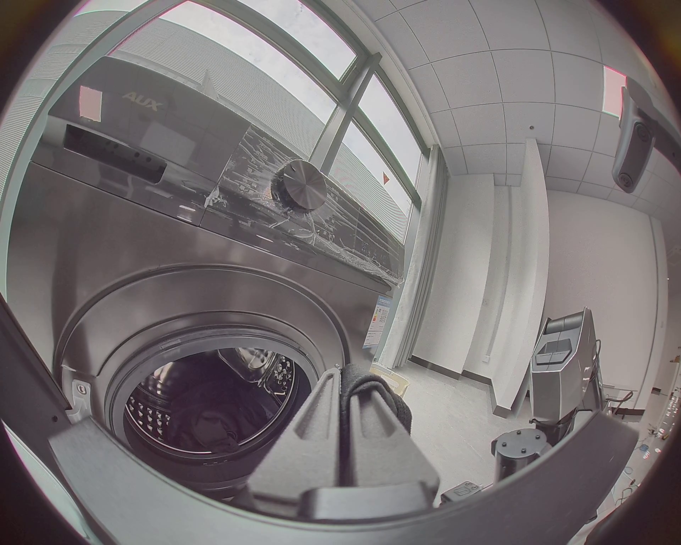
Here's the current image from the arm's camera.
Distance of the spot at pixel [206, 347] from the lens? around 0.151 m
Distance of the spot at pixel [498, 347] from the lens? around 1.865 m
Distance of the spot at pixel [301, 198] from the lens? around 0.187 m
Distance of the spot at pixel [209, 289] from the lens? around 0.152 m
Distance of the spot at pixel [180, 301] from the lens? around 0.134 m
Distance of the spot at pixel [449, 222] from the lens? around 2.362 m
